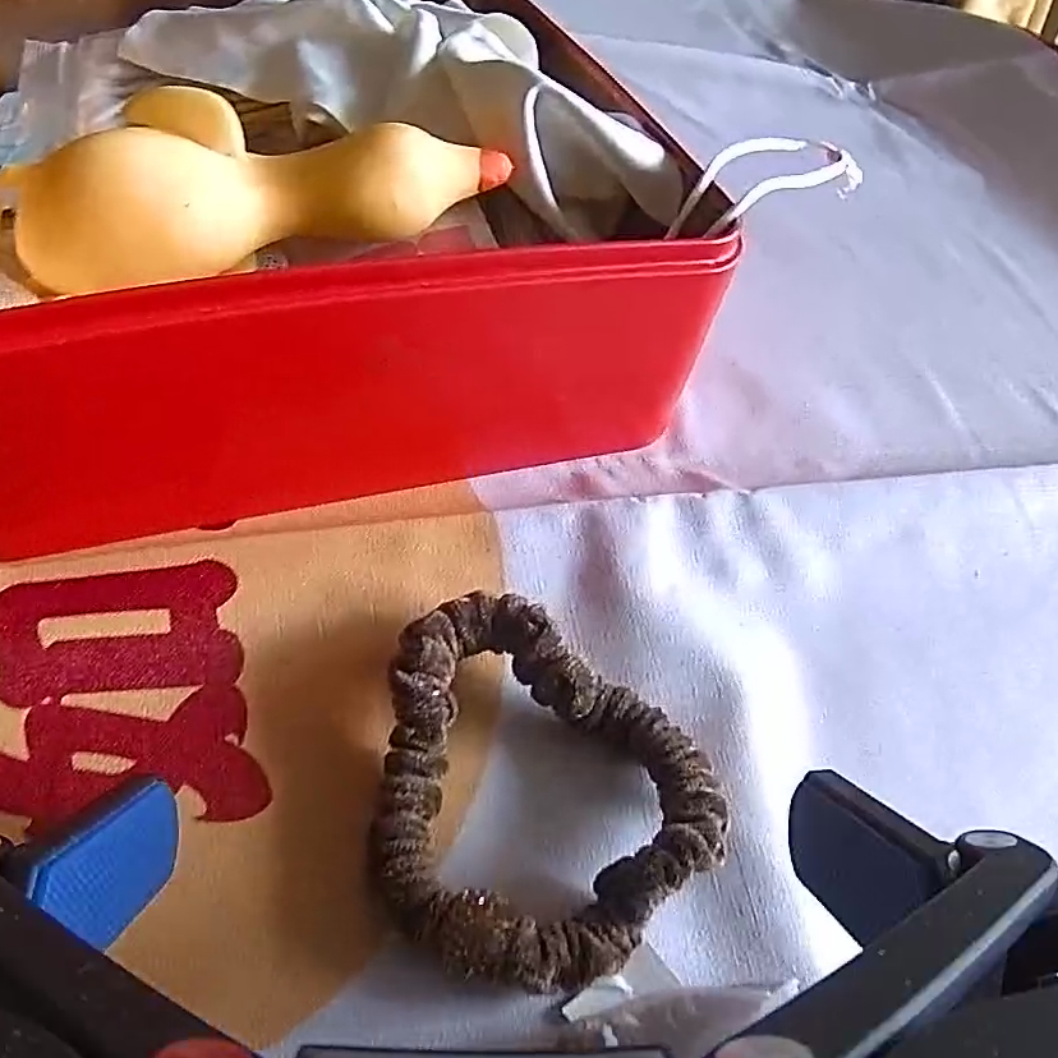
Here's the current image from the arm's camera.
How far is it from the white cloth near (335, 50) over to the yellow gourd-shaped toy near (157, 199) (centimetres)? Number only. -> 7.0
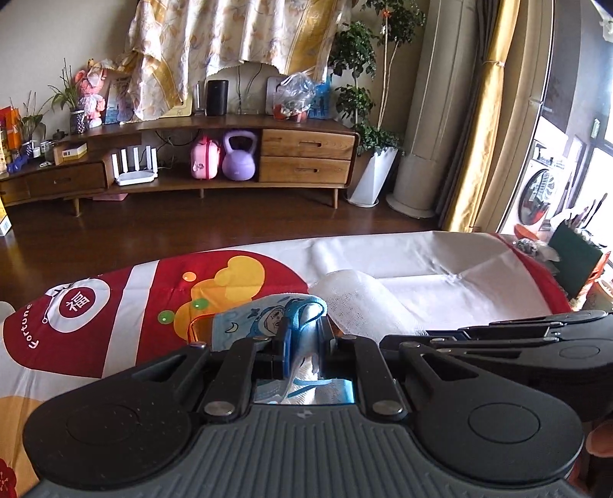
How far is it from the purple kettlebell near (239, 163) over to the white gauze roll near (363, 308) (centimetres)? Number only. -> 130.9
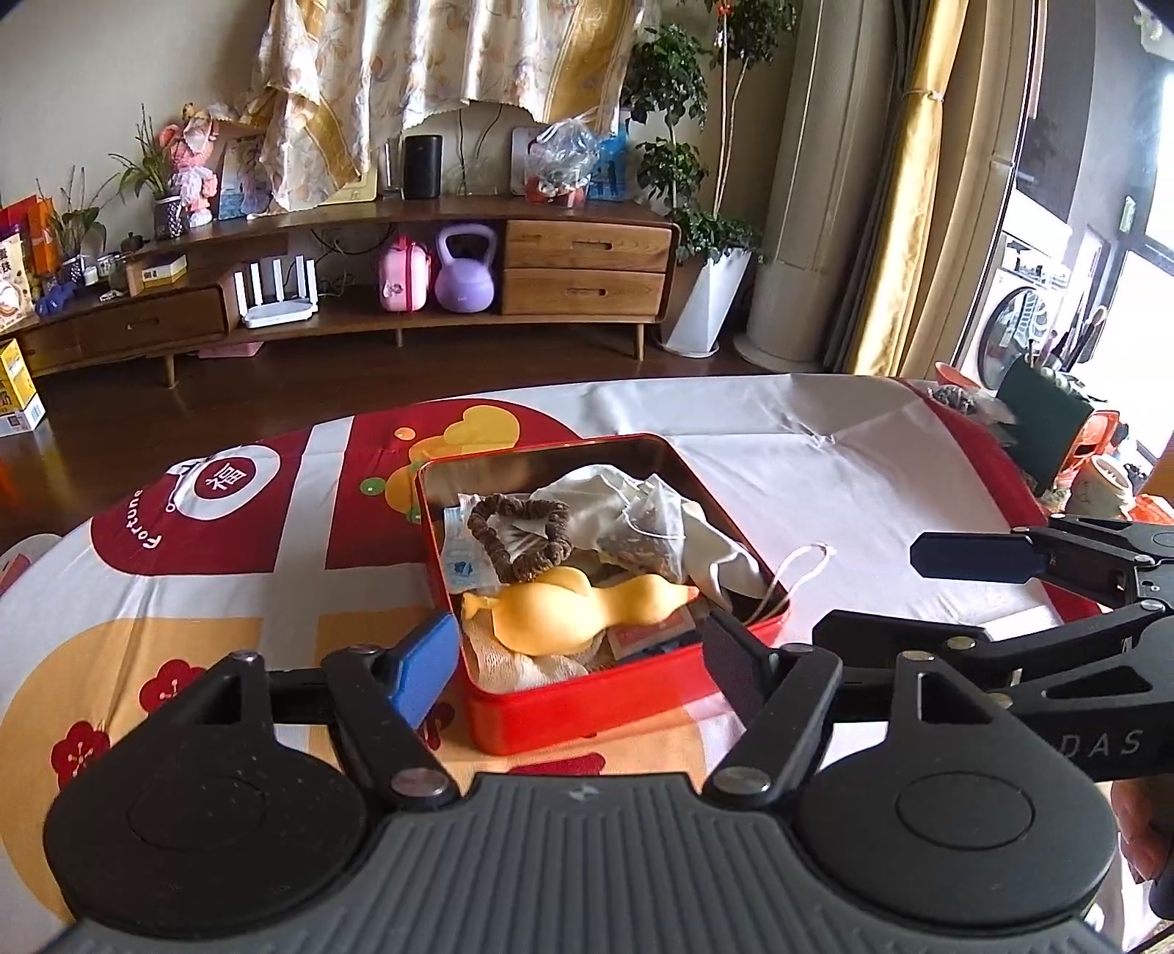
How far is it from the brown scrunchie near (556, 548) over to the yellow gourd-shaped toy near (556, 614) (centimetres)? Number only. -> 3.5
